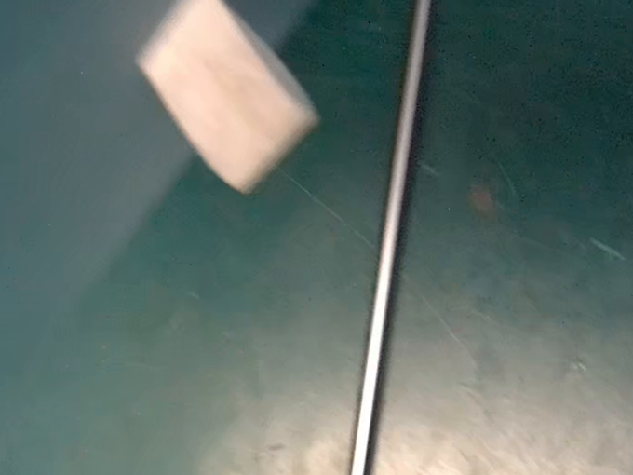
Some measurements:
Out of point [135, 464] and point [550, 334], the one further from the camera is point [135, 464].
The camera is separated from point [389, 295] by 19 cm.
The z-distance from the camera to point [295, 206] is 20 cm.
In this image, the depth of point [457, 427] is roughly 19 cm.
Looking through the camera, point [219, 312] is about 21 cm away.
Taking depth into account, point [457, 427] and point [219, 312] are 8 cm apart.
